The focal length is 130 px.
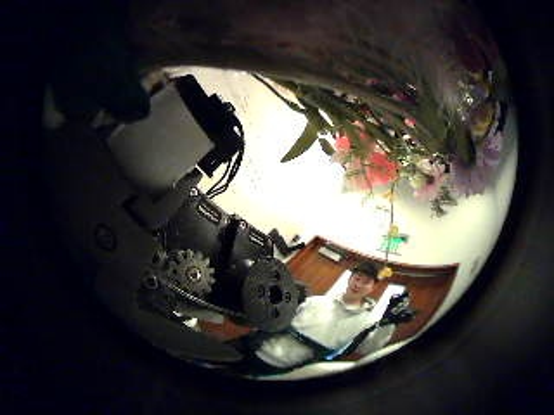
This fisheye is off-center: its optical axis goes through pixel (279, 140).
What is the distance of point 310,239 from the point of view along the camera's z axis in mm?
1321

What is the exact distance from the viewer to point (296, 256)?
1.13 metres

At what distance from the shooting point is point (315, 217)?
157.1 cm

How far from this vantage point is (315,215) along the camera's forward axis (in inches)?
62.02
